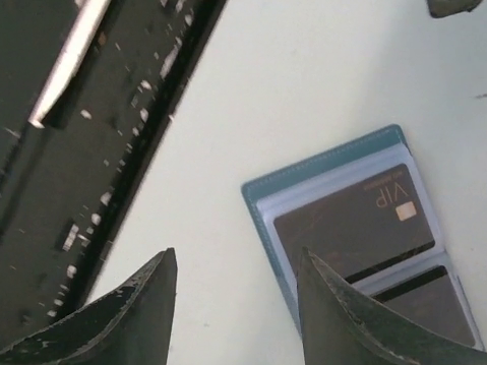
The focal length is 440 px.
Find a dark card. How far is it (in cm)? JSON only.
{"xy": [363, 227], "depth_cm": 25.3}
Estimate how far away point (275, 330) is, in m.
0.263
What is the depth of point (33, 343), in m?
0.077
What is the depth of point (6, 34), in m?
0.248
